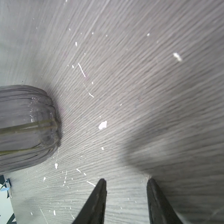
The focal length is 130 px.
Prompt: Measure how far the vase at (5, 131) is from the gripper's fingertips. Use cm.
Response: 14.4 cm

